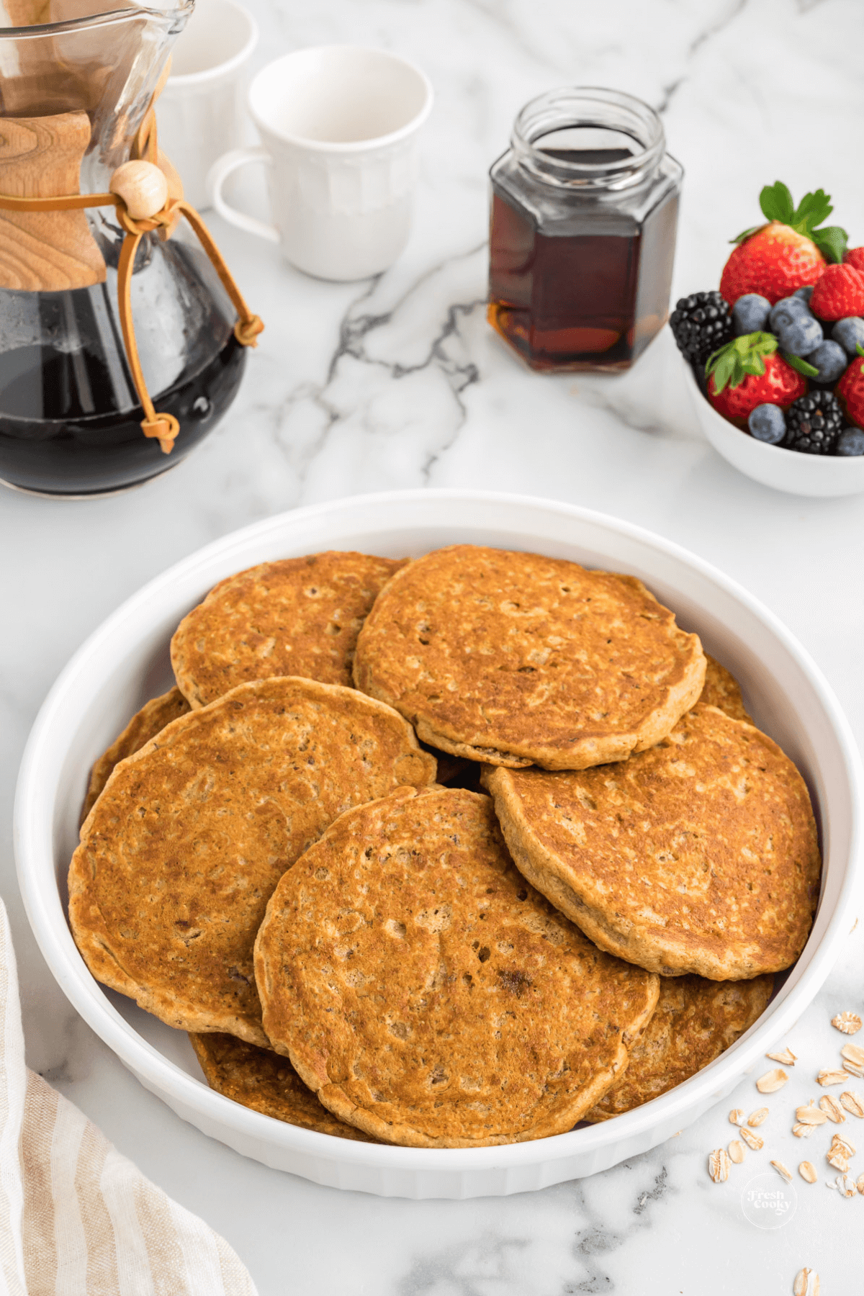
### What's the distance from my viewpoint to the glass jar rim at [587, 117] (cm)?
62.4

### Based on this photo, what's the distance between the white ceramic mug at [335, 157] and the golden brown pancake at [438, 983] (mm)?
300

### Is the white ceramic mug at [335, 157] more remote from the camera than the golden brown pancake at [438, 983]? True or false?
true

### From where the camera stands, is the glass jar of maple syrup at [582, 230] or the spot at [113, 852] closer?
spot at [113, 852]

